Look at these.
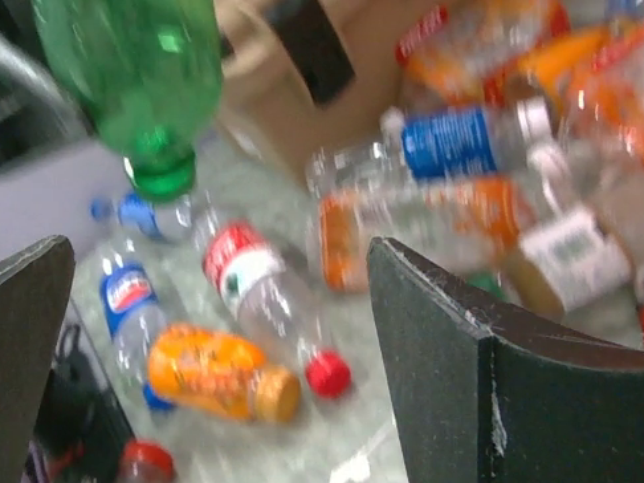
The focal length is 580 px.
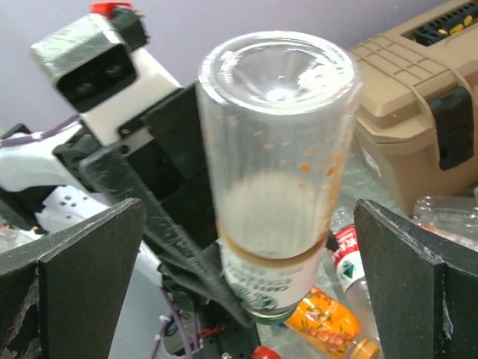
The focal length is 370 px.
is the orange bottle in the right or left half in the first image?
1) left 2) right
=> 1
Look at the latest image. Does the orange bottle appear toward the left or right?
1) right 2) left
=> 1
